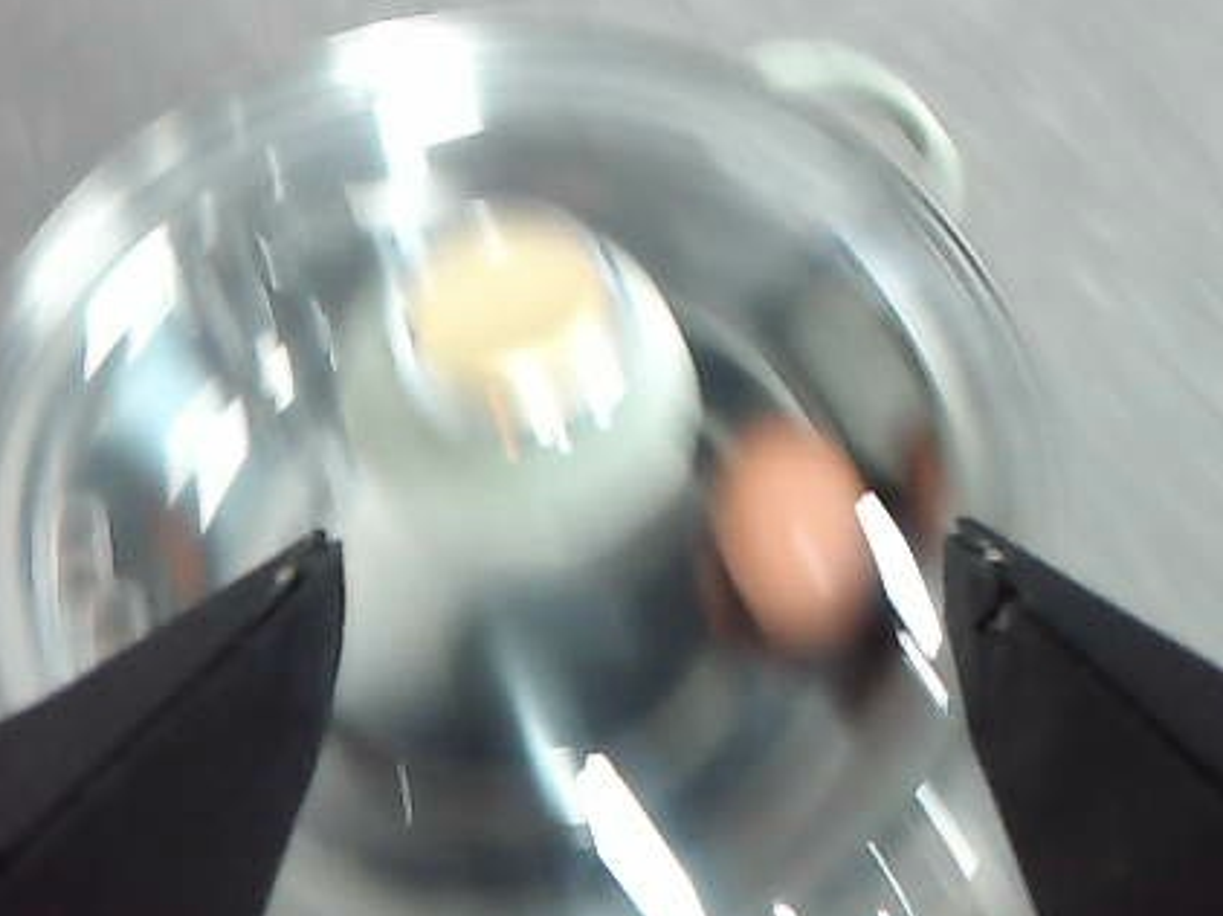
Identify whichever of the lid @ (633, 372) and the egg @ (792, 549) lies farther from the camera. egg
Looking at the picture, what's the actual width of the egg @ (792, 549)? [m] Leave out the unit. 0.038
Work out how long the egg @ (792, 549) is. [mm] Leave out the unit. 63
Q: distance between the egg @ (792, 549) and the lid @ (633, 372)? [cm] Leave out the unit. 10.1
